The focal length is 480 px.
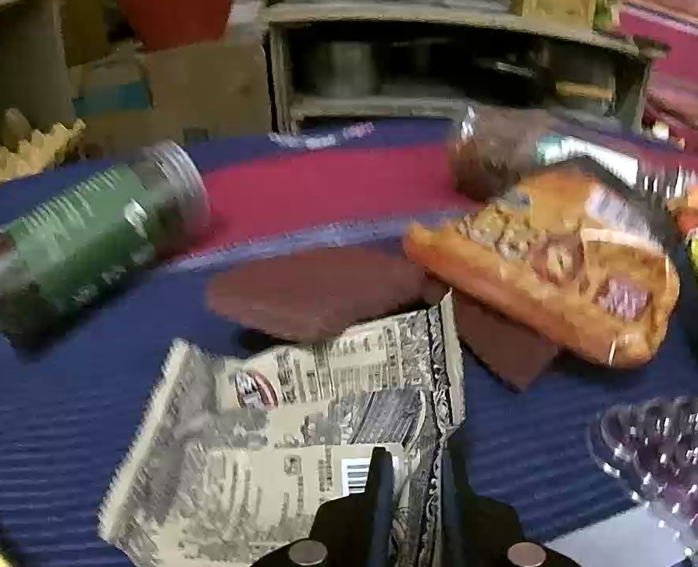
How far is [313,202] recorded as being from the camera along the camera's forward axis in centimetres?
28.6

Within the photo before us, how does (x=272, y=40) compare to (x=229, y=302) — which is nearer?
(x=229, y=302)

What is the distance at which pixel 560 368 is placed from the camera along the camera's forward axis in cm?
18.2

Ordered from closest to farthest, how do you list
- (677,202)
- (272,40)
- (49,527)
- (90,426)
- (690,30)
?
(49,527) < (90,426) < (677,202) < (272,40) < (690,30)

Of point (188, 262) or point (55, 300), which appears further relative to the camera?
point (188, 262)

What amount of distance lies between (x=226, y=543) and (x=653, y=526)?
142 millimetres

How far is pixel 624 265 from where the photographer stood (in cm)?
15.5

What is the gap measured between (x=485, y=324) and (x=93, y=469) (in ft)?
0.540

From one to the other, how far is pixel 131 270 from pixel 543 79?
887 mm

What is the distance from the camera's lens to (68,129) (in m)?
0.687

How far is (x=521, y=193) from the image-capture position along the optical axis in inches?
7.54

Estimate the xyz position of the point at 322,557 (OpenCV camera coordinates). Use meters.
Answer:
(-0.006, 0.046, 0.072)

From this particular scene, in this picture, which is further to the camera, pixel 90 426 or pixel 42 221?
pixel 42 221

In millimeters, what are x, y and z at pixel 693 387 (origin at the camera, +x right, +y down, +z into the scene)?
(150, 42, 168)

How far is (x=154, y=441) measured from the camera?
0.161 meters

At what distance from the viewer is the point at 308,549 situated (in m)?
0.074

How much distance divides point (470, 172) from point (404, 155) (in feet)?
0.193

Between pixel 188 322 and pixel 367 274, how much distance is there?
0.086m

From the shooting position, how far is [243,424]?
0.162m

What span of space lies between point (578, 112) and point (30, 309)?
100.7 cm

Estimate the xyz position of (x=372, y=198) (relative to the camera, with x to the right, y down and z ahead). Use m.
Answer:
(0.014, -0.051, 0.287)

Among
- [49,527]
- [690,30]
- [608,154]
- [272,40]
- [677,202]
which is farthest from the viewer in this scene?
[690,30]

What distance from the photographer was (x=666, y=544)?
0.118m
